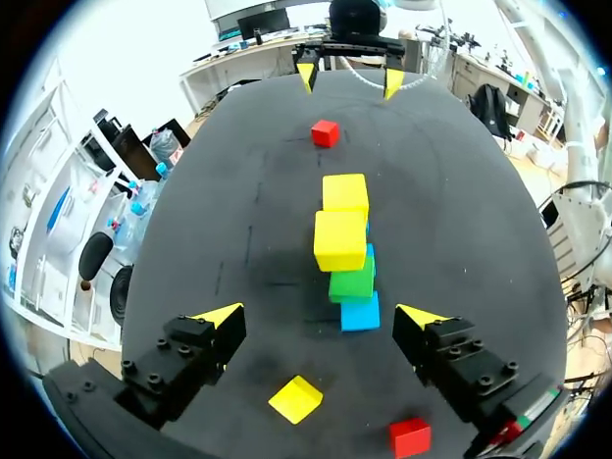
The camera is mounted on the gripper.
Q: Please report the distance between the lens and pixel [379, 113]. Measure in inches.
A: 13.2 inches.
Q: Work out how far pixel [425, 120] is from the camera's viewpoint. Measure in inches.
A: 12.3 inches.
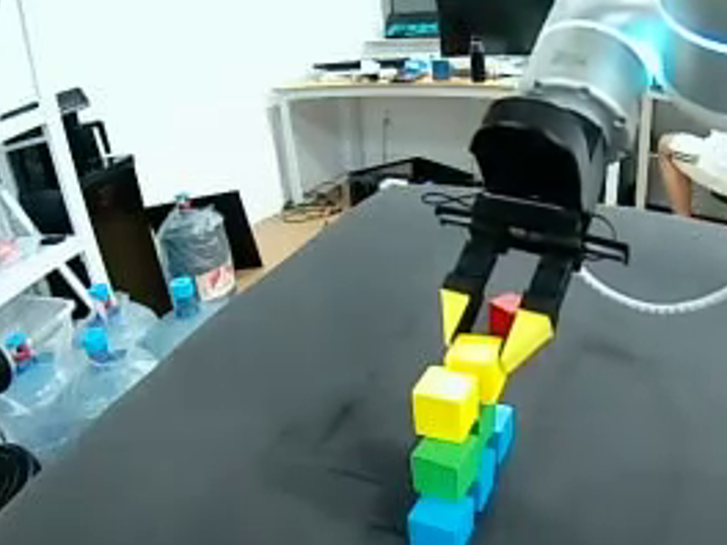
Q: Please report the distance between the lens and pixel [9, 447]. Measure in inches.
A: 41.6 inches.
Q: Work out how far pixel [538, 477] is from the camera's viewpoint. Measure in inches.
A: 14.3 inches.
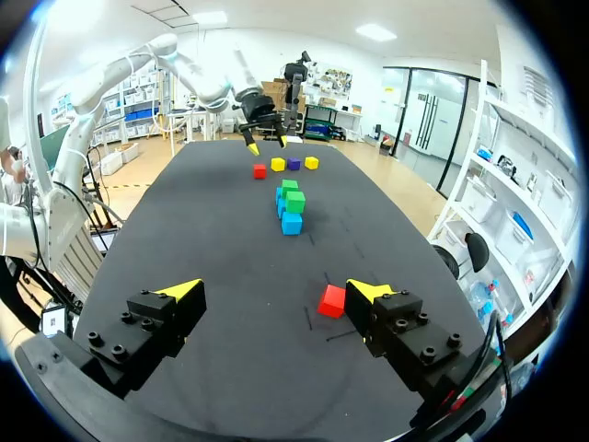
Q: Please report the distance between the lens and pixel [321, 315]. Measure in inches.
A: 8.9 inches.
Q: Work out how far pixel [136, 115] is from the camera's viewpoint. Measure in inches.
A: 119.4 inches.
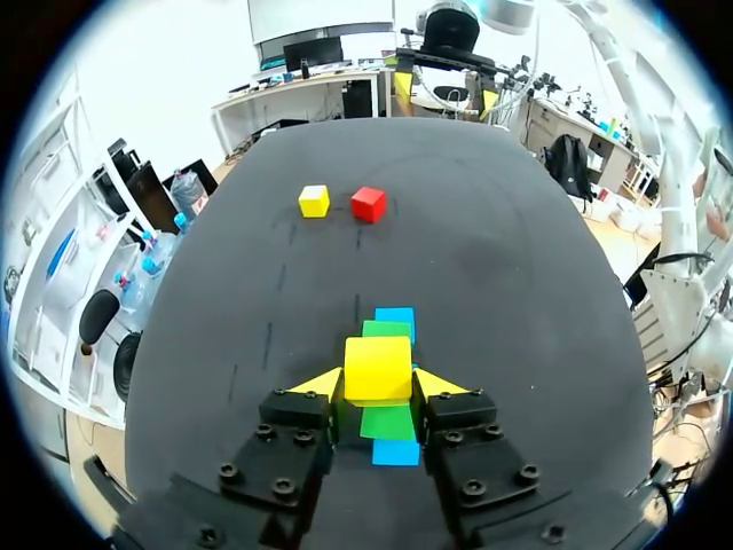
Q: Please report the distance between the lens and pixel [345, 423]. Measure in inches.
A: 6.5 inches.
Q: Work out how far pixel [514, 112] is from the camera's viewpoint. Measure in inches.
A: 61.3 inches.
